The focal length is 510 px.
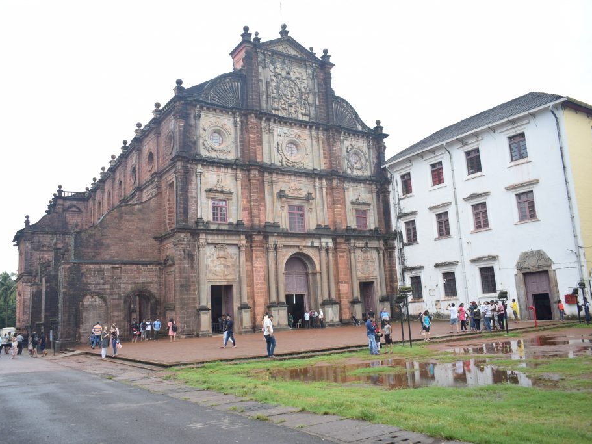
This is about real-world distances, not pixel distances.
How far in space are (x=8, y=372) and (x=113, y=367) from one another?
15.0 ft

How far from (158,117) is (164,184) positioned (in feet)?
14.7

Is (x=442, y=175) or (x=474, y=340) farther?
(x=442, y=175)

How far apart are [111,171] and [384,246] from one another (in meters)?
24.3

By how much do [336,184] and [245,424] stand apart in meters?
28.7

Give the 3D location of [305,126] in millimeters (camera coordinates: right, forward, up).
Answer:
(679, 35543, 6697)

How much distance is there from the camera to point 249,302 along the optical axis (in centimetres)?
3107

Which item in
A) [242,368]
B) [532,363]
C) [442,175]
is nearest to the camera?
[532,363]

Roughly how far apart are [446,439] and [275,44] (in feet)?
108

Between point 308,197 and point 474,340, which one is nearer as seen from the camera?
point 474,340

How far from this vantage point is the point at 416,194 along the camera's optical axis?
35.5 m

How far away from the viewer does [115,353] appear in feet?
69.9

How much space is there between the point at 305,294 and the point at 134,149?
55.8ft

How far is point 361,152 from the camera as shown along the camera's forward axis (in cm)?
3832

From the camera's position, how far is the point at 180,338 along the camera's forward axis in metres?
28.5

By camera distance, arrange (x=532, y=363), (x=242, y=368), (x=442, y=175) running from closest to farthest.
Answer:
(x=532, y=363) → (x=242, y=368) → (x=442, y=175)

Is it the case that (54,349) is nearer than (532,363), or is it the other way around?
(532,363)

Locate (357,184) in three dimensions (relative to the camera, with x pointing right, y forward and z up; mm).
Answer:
(4495, 37408, 2730)

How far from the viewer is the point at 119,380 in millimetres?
14262

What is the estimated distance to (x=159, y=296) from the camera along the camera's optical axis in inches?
1230

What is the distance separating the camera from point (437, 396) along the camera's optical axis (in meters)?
8.95

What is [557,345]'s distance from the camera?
1562cm

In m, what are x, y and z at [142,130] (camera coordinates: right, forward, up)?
(-10.94, 36.01, 6.54)
